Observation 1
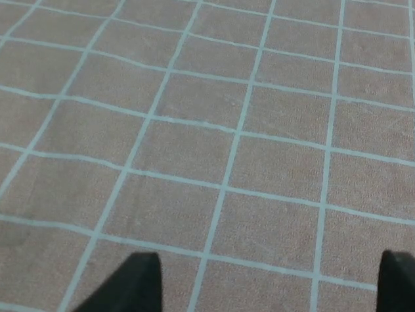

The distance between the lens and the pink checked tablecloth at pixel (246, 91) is 31.7 centimetres.
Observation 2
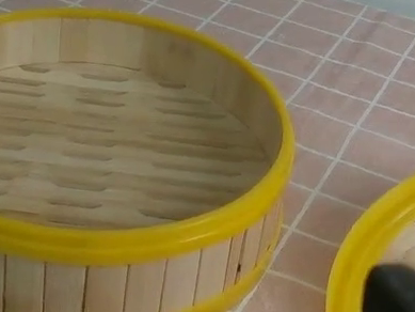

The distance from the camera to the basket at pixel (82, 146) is 55.4 centimetres.
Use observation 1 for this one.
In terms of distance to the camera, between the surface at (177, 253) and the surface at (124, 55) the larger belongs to the surface at (124, 55).
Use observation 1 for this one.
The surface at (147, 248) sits 24.3 centimetres from the camera.
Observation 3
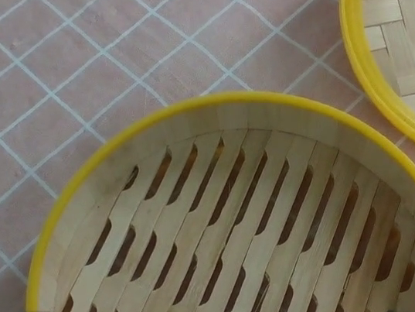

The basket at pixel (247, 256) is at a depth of 39.1 centimetres.
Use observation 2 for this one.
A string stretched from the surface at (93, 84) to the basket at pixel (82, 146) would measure 6.8 centimetres.
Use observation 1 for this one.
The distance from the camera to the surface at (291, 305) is 22.7 centimetres.
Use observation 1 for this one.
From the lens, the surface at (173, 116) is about 30.1 centimetres away.
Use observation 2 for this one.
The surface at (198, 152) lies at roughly 56.1 centimetres from the camera.
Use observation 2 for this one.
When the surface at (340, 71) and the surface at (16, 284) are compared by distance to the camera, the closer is the surface at (16, 284).
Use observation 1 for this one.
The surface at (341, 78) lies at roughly 33.0 centimetres from the camera.
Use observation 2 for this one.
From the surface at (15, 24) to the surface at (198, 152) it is 14.2 centimetres.
